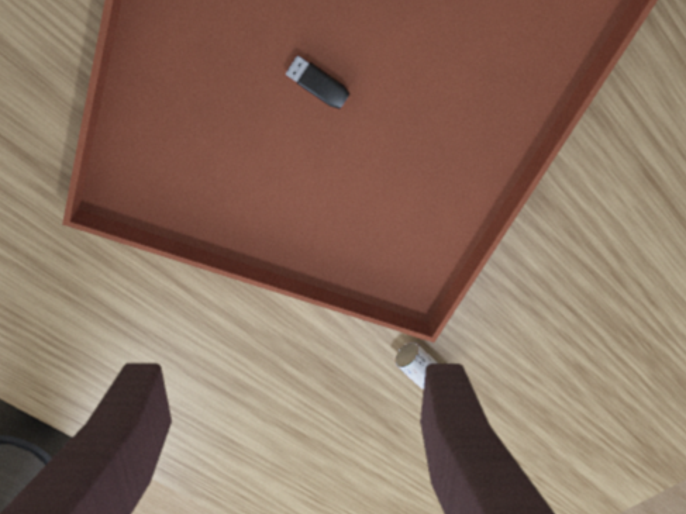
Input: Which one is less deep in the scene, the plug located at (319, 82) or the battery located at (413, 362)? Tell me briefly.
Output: Going with the plug.
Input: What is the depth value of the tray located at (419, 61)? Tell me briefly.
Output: 36 cm.
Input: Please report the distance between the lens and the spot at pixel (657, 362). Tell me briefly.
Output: Its depth is about 52 cm.
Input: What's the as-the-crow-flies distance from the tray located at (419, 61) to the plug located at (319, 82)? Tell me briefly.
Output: They're about 7 cm apart.
